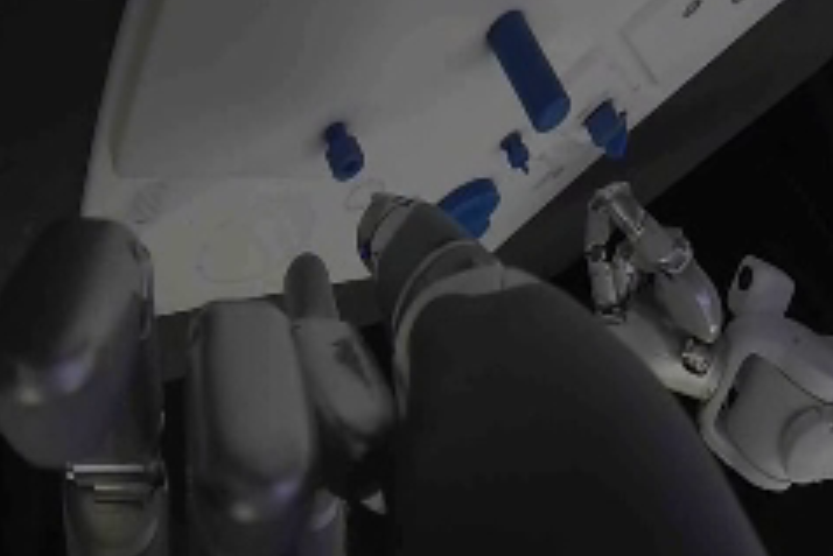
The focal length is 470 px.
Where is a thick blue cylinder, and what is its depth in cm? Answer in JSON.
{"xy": [512, 36], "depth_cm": 15.8}
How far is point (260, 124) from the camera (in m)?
0.143
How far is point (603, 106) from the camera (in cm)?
28.5
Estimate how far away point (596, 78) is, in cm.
25.4
